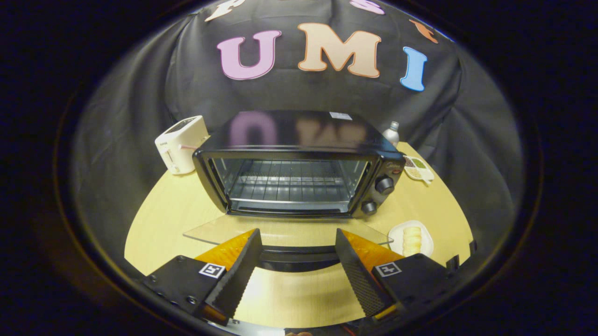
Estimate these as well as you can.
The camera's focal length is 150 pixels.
(1) Which one is more in the foreground, pixel (x=203, y=79) or the white toaster at (x=181, y=143)?
Solution: white toaster at (x=181, y=143)
(2) What is the depth value of pixel (x=342, y=276)? Use centimetres.
Solution: 22
(3) the depth at pixel (x=392, y=183)? Use centimetres.
Solution: 23
